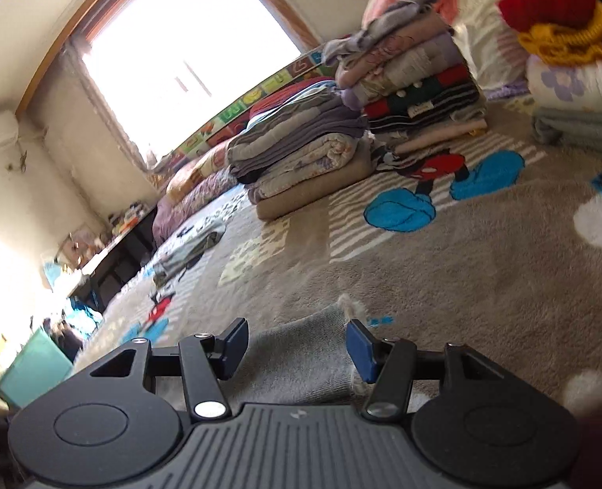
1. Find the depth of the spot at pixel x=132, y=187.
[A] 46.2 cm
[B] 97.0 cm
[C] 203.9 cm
[C] 203.9 cm
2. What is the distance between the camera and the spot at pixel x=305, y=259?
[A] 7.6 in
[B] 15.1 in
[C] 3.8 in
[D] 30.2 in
[B] 15.1 in
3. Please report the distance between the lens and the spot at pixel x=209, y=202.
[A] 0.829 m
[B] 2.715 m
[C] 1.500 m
[C] 1.500 m
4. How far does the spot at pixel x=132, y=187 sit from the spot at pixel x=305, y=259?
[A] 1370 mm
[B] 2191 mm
[B] 2191 mm
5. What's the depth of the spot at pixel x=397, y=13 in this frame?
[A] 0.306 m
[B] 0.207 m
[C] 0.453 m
[A] 0.306 m
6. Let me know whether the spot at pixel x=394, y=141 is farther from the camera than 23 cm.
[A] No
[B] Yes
[B] Yes
